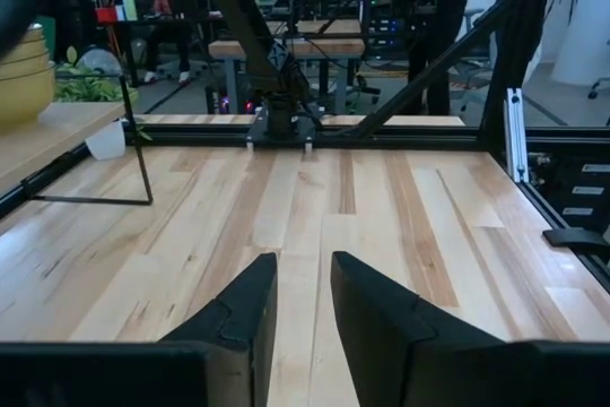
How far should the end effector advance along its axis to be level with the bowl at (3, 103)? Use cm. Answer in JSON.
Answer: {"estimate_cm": 27.7}
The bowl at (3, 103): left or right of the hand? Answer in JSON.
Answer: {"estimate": "left"}
